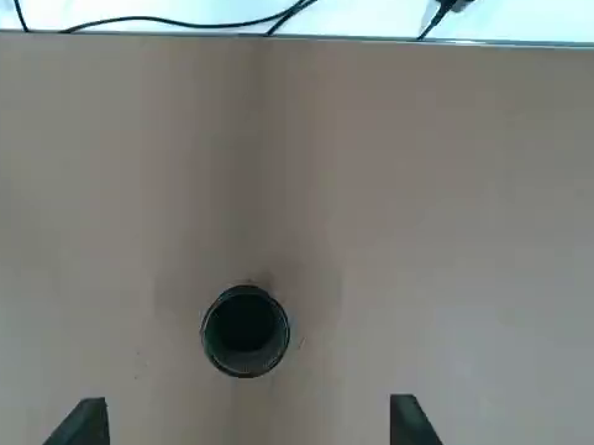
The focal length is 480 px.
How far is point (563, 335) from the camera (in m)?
0.597
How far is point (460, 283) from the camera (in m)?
0.593
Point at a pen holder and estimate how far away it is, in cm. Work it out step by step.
Position in the image: (246, 330)
Endpoints: (214, 302), (276, 364)
Size in the image = √((276 − 214)² + (364 − 302)²) = 88 px
Physical size ≈ 9.5 cm
Distance from the camera = focal length × physical size ÷ size in the image = 480 × 9.5 ÷ 88 = 51.8 cm
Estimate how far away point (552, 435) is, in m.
0.590
